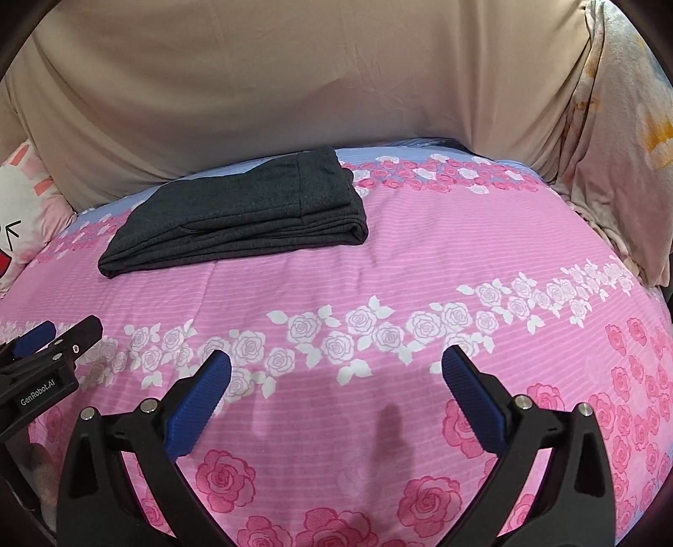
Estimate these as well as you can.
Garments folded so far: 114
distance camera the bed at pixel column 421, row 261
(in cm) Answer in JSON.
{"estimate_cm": 21.9}
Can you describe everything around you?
A dark, folded piece of cloth lies on a pink sheet patterned with white and pink roses. Behind it is a large beige, fabric-covered surface, with part of a patterned pillow on the left and a pale, patterned cloth draped on the right. Black gripper parts with blue pads reach in from the bottom and left edges.
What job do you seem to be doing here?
I seem to be handling or folding laundry on a bed.
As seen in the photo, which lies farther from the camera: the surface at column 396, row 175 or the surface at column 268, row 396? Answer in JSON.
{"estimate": "surface at column 396, row 175"}
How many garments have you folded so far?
114 garments
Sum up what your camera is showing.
The picture shows a folded dark cloth on a pink floral bed sheet, with black and blue gripper parts in the foreground.
